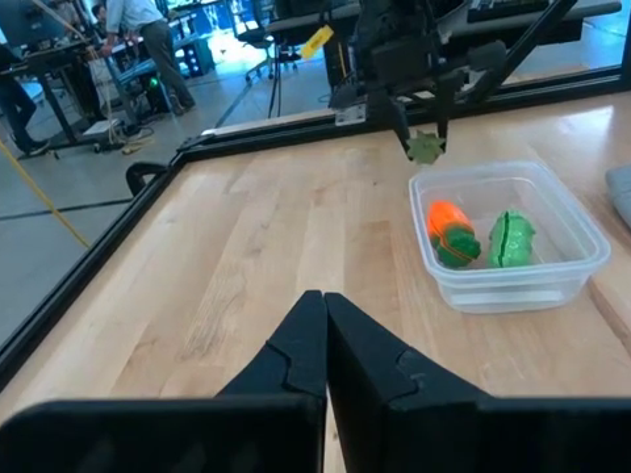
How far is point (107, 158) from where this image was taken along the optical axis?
3.764 m

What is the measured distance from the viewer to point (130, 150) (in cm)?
378.0

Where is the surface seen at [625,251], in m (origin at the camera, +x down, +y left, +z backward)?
(0.013, -0.255, -0.364)

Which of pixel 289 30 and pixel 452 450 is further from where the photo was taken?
pixel 289 30

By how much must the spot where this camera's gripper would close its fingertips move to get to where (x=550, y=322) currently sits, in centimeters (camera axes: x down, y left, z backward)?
(4.3, -16.7, -20.7)

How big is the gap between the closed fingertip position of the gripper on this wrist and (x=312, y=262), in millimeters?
326

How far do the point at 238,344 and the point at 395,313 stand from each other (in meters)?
0.133

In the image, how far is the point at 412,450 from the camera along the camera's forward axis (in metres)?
0.052

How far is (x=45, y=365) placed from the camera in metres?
0.374

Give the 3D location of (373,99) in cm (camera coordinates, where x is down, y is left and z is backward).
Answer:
(-14.9, -6.3, -46.7)

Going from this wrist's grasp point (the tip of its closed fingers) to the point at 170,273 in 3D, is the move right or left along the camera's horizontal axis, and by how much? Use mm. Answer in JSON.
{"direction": "left", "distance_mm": 166}

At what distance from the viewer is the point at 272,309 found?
1.266ft

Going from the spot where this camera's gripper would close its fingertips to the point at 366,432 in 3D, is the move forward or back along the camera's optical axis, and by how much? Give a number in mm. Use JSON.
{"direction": "back", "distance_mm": 39}

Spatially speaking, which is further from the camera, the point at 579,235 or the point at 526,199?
the point at 526,199

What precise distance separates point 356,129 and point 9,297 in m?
2.213

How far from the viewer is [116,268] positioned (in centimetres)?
49.9

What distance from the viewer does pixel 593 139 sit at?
53.9 centimetres

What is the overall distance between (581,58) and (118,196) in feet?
9.377

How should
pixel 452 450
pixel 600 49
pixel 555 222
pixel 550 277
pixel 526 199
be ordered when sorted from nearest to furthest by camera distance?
pixel 452 450
pixel 550 277
pixel 555 222
pixel 526 199
pixel 600 49

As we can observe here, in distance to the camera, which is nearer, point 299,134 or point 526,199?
point 526,199

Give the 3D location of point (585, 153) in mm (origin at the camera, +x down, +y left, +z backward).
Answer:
(-98, -315, -515)

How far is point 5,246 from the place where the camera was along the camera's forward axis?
262.4cm

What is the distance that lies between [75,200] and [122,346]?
10.383 feet

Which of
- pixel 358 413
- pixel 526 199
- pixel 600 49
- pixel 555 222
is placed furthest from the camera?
pixel 600 49

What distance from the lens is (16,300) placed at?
2.066 metres

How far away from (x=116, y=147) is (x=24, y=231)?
57.72 inches

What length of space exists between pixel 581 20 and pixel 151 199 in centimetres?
86.7
